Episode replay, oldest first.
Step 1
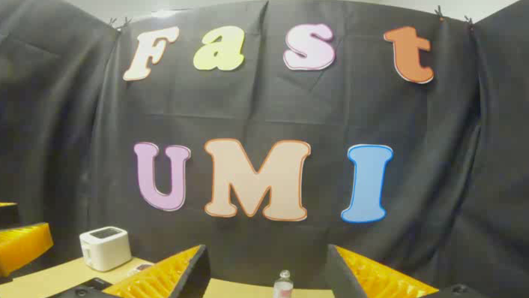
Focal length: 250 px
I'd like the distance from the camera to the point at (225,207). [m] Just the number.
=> 0.845
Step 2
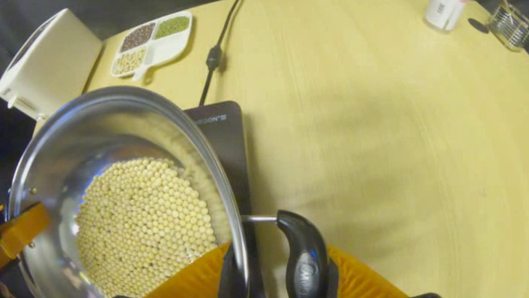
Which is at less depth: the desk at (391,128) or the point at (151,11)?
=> desk at (391,128)
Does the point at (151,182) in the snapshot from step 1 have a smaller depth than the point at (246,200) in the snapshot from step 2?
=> No.
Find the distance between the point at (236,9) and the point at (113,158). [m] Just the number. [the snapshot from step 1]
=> 0.948
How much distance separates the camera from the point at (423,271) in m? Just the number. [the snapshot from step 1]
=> 0.715
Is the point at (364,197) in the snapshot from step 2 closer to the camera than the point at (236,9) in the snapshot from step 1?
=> Yes.
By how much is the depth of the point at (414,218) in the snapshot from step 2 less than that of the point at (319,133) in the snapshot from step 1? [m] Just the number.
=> 0.609
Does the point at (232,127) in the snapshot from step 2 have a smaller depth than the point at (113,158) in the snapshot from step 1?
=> Yes.
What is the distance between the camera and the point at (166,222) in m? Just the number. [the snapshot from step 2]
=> 0.191
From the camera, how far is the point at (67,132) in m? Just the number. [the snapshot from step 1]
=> 0.859
